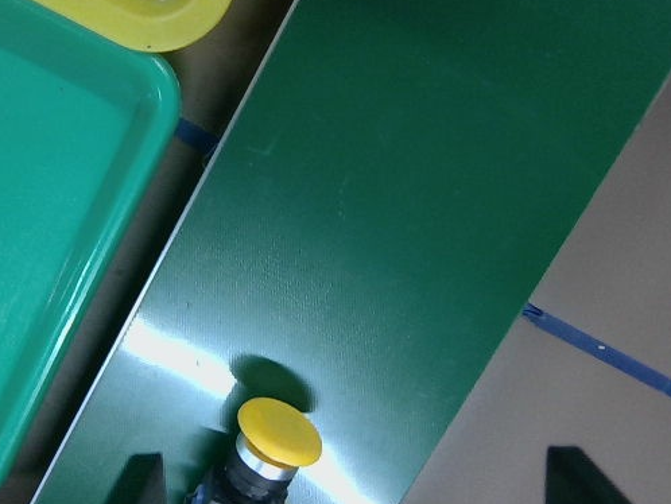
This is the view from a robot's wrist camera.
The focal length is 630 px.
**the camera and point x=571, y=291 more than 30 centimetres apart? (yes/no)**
Yes

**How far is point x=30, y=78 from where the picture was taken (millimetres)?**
282 millimetres

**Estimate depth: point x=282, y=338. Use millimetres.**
267 millimetres

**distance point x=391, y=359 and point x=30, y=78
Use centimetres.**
20.9 centimetres

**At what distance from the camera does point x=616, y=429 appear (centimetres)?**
39.1 centimetres

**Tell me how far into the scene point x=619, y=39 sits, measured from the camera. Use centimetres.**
25.6 centimetres

